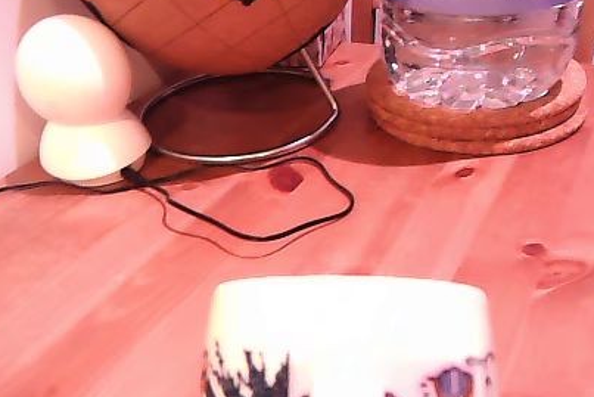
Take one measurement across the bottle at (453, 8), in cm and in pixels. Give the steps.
True size ≈ 14.7 cm
Edge pixels: (382, 8), (581, 8)
Size in pixels = 581 - 382 = 199 px
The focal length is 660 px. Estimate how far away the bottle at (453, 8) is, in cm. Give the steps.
Depth = focal length * true size / size in pixels = 660 * 14.7 / 199 = 48.8 cm
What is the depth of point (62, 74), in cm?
47.1
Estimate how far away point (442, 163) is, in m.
0.530
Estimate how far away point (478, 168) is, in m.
0.517
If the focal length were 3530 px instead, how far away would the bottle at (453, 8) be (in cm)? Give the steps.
Depth = focal length * true size / size in pixels = 3530 * 14.7 / 199 = 260.8 cm
